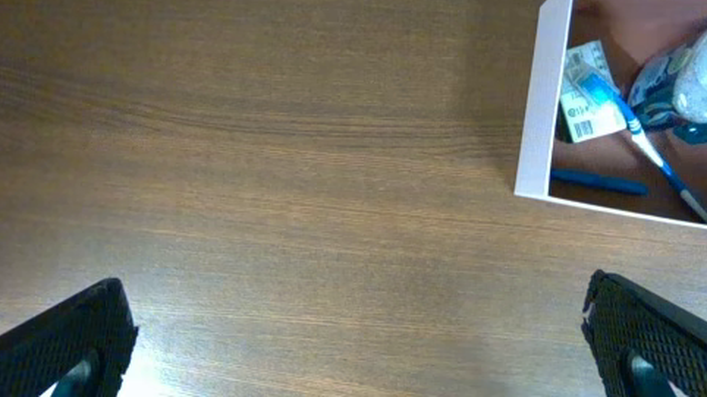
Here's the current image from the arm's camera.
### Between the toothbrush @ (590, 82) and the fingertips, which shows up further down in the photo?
the fingertips

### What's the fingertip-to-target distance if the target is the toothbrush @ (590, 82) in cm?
39.2

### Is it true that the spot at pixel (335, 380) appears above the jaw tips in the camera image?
no

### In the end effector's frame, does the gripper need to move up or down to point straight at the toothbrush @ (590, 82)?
down

